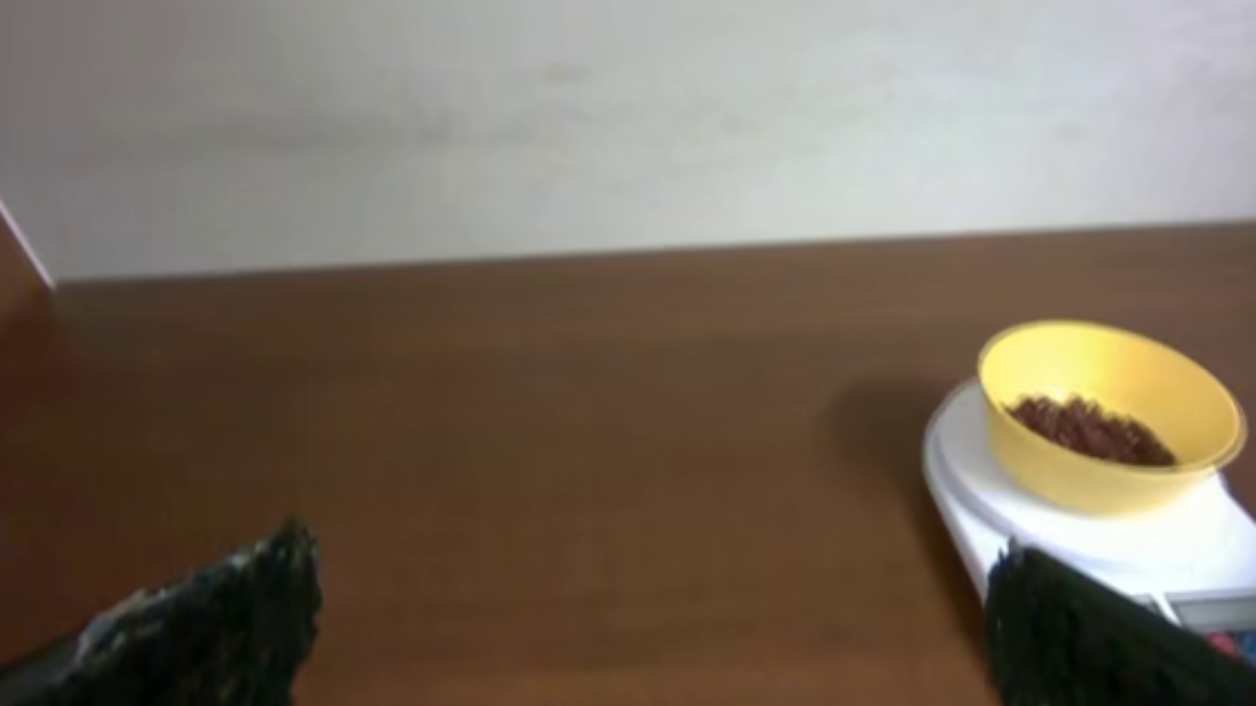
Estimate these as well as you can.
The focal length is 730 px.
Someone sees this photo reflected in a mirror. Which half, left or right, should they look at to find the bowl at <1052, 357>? left
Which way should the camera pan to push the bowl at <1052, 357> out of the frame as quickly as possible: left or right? left
